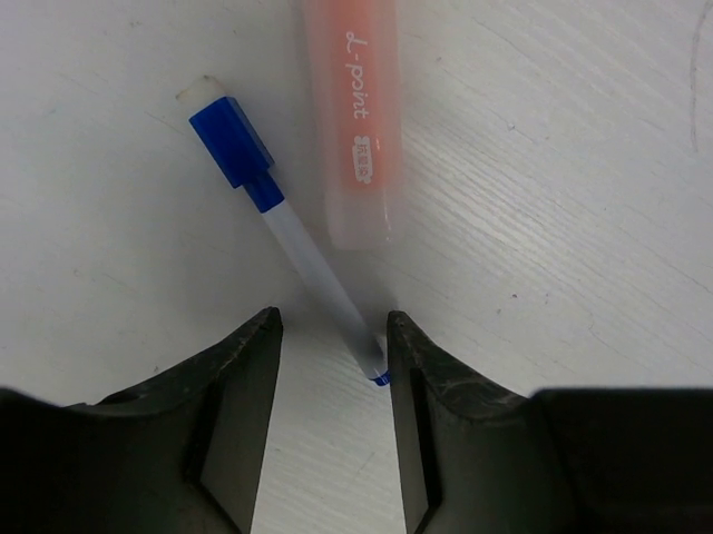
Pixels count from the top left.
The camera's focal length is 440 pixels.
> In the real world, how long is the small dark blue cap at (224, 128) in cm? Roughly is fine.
3 cm
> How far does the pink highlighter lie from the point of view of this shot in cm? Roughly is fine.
11 cm
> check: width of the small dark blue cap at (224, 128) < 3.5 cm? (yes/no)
yes
